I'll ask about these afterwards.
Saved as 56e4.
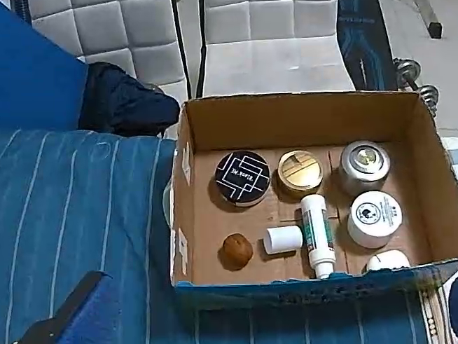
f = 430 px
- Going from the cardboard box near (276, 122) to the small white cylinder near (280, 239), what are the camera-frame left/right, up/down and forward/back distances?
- right 0.5cm, down 14.7cm, back 7.0cm
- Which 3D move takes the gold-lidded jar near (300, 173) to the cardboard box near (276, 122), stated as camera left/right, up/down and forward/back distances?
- left 3.1cm, up 6.9cm, forward 0.8cm
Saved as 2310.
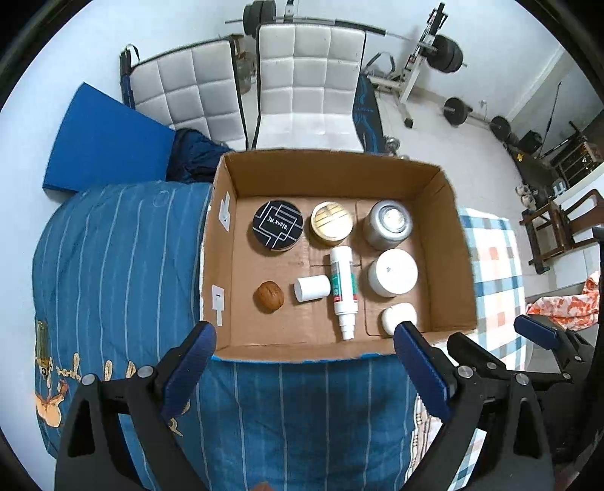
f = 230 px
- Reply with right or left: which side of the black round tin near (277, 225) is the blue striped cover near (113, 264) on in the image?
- left
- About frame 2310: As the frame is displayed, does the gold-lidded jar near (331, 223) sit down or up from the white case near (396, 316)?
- up
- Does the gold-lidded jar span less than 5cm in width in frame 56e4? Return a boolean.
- false
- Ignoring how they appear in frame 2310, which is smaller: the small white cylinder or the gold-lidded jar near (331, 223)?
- the small white cylinder
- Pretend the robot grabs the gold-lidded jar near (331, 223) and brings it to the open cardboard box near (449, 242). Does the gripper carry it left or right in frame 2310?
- right
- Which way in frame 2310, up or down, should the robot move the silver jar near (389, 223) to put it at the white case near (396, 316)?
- down
